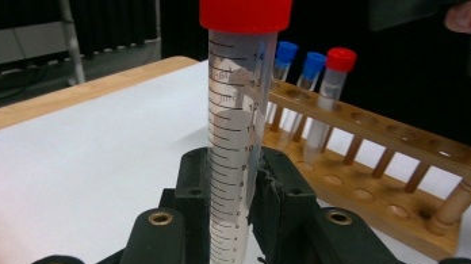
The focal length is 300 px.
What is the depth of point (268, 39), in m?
0.062
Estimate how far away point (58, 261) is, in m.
0.062
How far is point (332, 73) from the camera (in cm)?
23.3
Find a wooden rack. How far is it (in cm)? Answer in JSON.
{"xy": [416, 217], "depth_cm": 25.7}
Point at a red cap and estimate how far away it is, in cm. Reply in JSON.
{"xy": [233, 16], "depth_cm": 5.8}
